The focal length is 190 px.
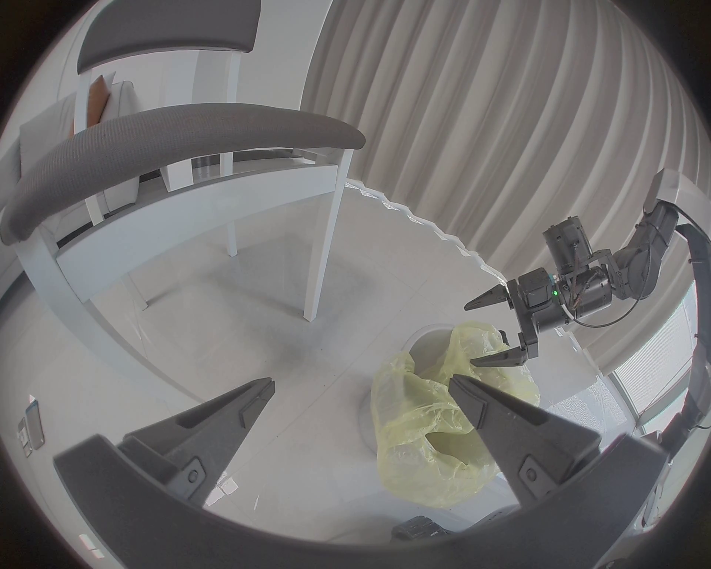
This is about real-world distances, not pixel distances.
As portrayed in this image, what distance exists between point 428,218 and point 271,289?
1.200m

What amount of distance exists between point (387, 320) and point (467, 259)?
2.805 ft

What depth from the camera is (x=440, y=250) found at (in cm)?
107.9

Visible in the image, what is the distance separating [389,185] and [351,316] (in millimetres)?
1194

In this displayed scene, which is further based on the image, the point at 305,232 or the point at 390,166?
the point at 390,166

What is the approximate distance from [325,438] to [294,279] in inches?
18.19

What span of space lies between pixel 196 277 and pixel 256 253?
0.228 metres

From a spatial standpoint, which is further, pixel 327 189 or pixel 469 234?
pixel 469 234

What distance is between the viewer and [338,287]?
646 millimetres

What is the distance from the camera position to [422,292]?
2.460ft

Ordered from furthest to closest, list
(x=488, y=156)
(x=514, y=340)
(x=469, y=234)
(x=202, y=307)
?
1. (x=469, y=234)
2. (x=488, y=156)
3. (x=514, y=340)
4. (x=202, y=307)

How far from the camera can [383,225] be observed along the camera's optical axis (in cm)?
109.6

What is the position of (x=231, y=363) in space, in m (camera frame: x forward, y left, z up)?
(0.380, 0.290, -0.182)

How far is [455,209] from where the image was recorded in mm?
1136

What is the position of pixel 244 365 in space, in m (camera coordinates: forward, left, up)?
(0.389, 0.259, -0.185)

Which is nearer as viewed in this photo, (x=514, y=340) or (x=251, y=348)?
(x=251, y=348)

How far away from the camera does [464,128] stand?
33.93 inches

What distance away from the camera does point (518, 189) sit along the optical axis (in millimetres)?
847

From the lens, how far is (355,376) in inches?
17.65

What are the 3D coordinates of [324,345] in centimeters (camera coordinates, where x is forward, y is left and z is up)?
(48.7, 8.4, -15.6)

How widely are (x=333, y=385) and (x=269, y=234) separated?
63.6 cm

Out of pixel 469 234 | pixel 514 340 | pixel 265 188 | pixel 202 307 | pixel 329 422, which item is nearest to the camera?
pixel 265 188

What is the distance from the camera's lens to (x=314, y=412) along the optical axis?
0.366 m
